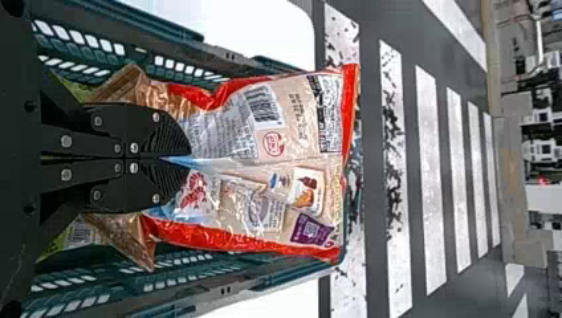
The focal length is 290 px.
1. What is the direct line distance between point (457, 133) and point (487, 160) in m? Number only.
1.53
2. Which object lies further away from the lens, point (412, 119) or point (548, 194)?
point (548, 194)
3. Need to know if point (477, 35) is further from the camera than point (457, 133). Write 1 for yes and 0 for no.
1
4. Which sits further from the lens, point (487, 160) or point (424, 65)?
point (487, 160)
5. From point (467, 269), how far is point (477, 35) in m? Number only.
3.89
6. Point (467, 269) is less than 2 meters from camera, true? Write 1 for yes and 0 for no.
0
7. Roughly how far is point (424, 65) from point (548, 194) in the actual scene in m? Number only.
5.87
